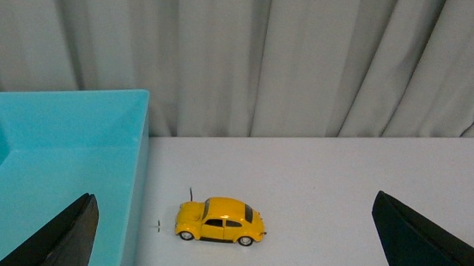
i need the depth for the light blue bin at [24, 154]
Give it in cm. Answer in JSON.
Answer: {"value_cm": 53.8}
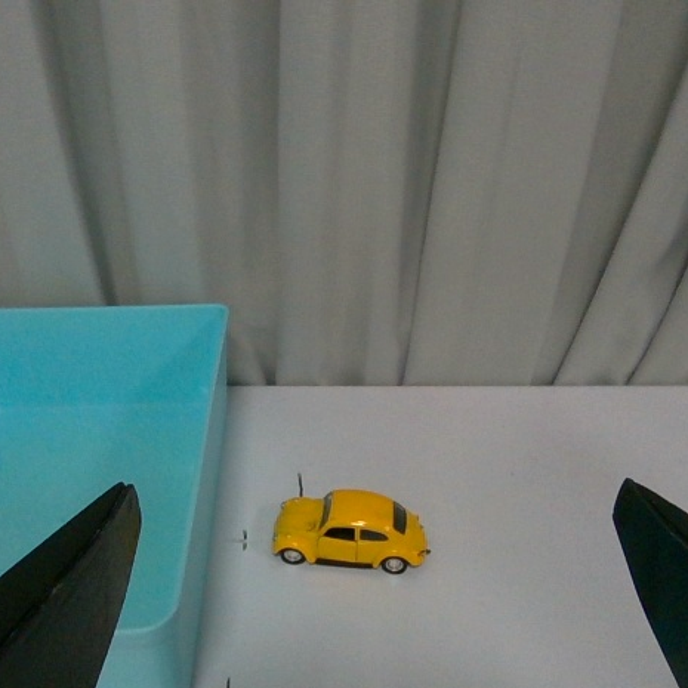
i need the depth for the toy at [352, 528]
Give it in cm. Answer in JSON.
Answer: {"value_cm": 38.8}
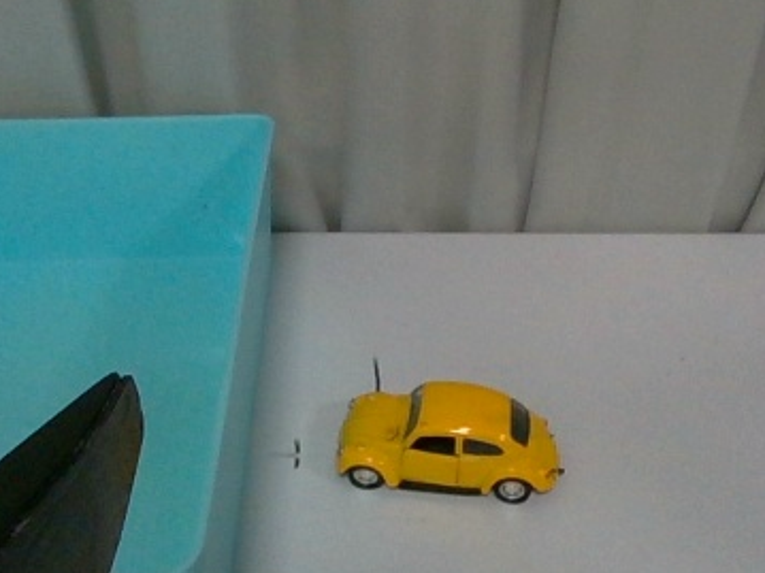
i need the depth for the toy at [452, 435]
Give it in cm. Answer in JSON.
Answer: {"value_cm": 38.9}
